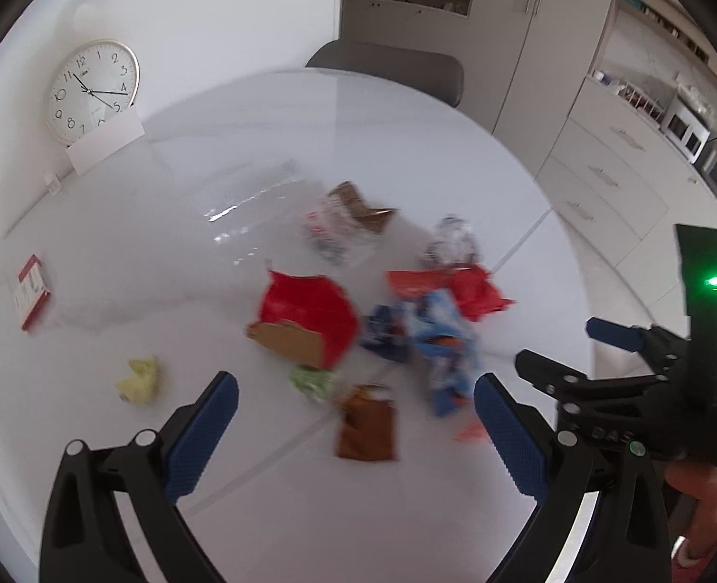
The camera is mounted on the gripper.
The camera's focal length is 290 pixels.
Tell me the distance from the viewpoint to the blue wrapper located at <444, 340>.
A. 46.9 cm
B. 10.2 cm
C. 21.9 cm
C.
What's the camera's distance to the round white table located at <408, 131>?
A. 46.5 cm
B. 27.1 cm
A.
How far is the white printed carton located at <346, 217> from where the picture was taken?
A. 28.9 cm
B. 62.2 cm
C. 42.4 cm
A.
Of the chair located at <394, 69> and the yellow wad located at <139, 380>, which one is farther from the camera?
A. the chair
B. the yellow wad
A.
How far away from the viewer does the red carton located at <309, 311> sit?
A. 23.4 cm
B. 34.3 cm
A.
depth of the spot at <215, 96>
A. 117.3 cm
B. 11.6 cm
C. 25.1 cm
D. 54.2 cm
D.
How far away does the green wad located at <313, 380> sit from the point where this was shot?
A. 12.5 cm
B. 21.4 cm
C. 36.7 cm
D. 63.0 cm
B.
